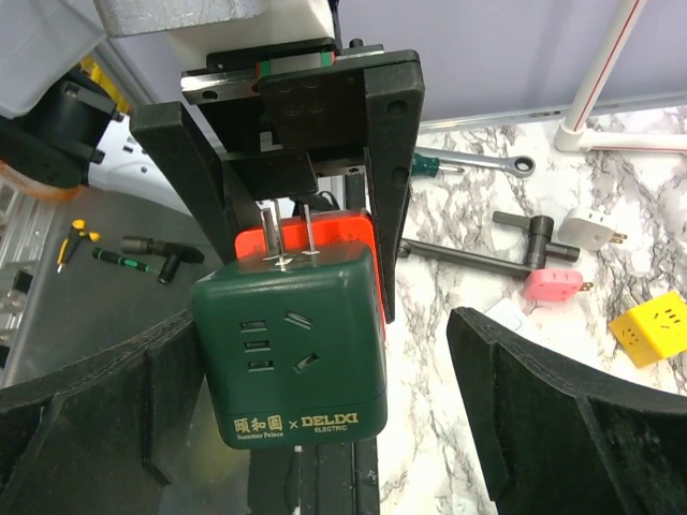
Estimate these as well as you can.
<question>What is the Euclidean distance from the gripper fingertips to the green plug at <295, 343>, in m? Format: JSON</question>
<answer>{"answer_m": 0.028}</answer>
